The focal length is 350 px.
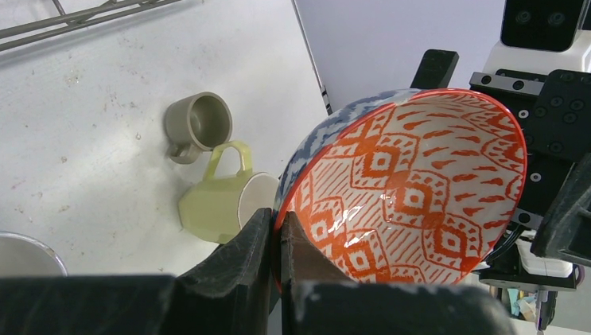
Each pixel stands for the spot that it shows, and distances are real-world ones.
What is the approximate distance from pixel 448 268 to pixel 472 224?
0.026 metres

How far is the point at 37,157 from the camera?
290 millimetres

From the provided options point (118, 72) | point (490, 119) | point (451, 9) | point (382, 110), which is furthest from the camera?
point (451, 9)

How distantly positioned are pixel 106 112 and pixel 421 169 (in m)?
0.307

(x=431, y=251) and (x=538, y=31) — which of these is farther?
(x=538, y=31)

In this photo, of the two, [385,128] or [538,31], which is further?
[538,31]

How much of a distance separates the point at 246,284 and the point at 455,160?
0.136 m

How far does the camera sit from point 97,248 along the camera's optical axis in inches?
12.90

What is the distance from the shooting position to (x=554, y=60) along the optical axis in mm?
221

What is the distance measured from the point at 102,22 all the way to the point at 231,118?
0.162 m

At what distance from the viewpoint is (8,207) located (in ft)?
0.892

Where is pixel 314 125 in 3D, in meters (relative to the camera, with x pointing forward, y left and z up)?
(0.683, -0.037, 0.083)

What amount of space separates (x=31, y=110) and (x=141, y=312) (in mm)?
339

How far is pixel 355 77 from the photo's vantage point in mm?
737

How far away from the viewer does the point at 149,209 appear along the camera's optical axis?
1.234 ft

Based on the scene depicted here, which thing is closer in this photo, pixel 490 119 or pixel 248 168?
pixel 490 119

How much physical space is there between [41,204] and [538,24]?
39.8cm

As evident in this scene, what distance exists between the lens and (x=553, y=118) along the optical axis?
0.202 m

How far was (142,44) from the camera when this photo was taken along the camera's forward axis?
379 millimetres

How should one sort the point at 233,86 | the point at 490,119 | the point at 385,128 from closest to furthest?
the point at 490,119 < the point at 385,128 < the point at 233,86

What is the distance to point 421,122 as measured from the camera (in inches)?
6.51

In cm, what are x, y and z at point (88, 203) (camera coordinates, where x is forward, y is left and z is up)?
(32.4, 19.8, -3.4)

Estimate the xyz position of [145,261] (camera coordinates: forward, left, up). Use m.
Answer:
(0.369, 0.163, -0.103)
